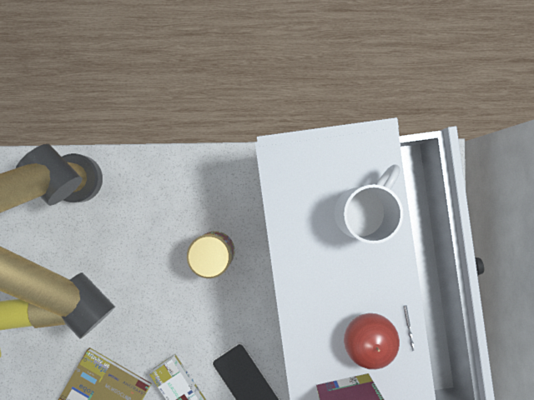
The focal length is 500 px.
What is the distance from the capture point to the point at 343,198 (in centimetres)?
63.2

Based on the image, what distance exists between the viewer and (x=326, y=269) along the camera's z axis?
2.223ft

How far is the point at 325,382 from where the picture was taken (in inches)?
26.62

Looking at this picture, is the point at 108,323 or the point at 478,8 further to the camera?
the point at 478,8

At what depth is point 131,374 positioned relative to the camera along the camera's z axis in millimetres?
934

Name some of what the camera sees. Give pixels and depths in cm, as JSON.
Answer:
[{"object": "mug", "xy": [371, 210], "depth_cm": 67.4}]

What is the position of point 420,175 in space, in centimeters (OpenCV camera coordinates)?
(24.4, -3.9, 80.1)

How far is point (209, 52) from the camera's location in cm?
187.7

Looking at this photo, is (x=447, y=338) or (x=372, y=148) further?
(x=447, y=338)

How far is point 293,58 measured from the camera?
1.877 m

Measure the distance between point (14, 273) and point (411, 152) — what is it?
60.8 cm

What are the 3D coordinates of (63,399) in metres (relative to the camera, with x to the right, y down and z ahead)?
(-0.374, 0.368, 0.925)

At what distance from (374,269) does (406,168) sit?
20.6 cm

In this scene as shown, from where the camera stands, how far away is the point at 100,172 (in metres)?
0.930

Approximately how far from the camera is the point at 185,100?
1.875 meters

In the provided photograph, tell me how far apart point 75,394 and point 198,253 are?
0.372 meters

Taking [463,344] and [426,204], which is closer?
[463,344]

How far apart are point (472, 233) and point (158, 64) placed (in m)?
1.314
